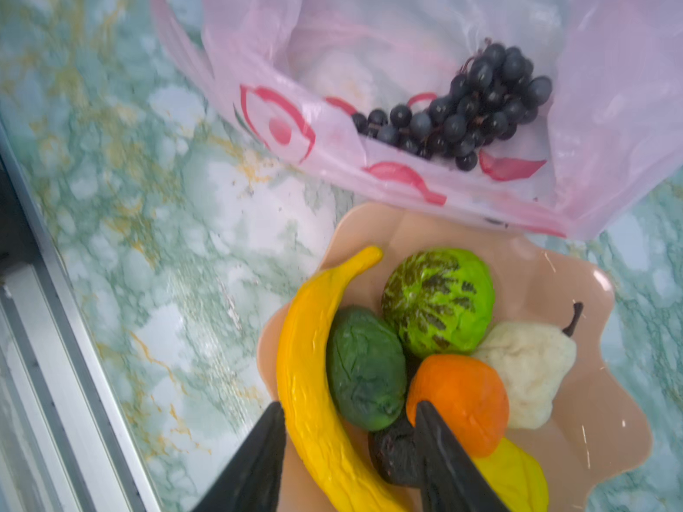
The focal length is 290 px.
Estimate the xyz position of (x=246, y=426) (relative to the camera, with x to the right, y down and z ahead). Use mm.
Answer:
(-75, 126, 233)

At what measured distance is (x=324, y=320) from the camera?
0.592ft

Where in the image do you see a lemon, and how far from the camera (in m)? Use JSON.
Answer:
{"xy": [513, 475], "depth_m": 0.174}

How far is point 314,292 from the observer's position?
0.183m

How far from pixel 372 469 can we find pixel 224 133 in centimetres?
27.8

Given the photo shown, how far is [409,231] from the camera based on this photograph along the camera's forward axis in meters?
0.219

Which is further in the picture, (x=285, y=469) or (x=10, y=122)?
(x=10, y=122)

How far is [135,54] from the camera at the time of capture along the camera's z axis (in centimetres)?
27.1

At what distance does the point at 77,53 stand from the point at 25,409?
28.6 cm

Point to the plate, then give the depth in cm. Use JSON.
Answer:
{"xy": [578, 447], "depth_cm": 21.4}

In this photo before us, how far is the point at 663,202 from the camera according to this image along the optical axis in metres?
0.300

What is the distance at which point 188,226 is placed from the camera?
0.252 meters

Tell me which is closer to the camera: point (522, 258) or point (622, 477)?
point (522, 258)

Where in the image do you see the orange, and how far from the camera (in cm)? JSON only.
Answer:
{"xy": [458, 402], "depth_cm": 15.6}

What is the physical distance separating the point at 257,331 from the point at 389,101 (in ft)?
0.773

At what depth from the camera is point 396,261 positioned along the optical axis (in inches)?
8.88

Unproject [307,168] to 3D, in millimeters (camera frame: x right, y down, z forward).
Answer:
(-24, -58, 206)

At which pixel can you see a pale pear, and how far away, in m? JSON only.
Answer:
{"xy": [528, 371], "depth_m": 0.182}

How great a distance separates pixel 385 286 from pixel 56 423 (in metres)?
0.266

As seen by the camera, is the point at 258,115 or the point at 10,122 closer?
the point at 258,115

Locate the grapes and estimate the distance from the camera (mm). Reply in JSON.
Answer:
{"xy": [465, 114], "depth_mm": 243}

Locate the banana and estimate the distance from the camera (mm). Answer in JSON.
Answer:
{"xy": [311, 359], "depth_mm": 173}

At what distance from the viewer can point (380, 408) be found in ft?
0.567
